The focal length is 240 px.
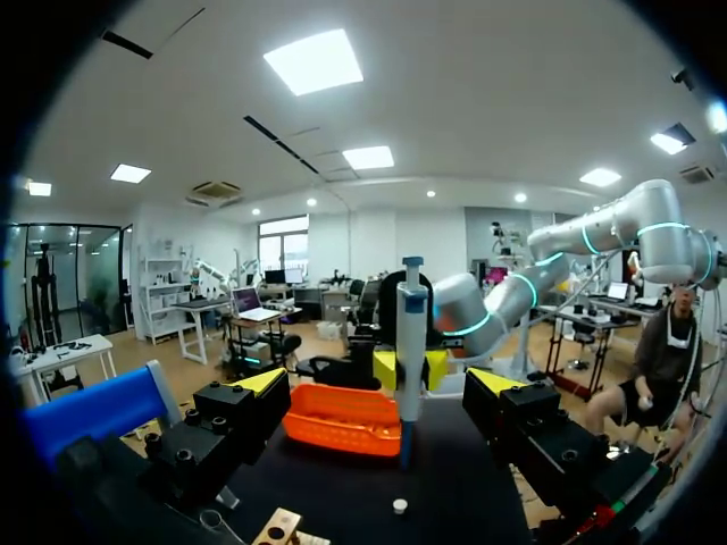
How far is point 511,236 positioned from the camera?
2028mm

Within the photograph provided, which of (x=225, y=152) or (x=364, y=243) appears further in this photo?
(x=364, y=243)

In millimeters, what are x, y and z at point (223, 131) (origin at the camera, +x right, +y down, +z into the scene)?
(-1563, -1570, 1728)

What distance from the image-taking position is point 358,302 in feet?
8.64

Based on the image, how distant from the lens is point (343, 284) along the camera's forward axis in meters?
4.63

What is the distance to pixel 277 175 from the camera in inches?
127.58

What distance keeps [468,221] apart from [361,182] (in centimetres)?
272.1

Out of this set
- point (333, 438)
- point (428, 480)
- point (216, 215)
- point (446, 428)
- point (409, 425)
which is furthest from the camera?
point (216, 215)

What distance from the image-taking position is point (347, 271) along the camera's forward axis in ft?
18.01

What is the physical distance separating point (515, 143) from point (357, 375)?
2978 mm

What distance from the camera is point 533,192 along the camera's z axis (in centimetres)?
360.2

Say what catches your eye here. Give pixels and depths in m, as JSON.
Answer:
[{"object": "orange bin", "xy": [343, 419], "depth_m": 0.566}, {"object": "pipette", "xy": [411, 342], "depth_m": 0.185}]

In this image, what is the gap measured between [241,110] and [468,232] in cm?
488.9

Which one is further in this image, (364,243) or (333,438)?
(364,243)

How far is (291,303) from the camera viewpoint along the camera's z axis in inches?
94.71

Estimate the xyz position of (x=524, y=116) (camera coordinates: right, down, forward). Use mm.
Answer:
(1470, -1665, 1613)

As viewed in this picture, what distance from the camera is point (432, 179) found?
11.655 feet

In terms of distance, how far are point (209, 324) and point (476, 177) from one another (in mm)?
5581
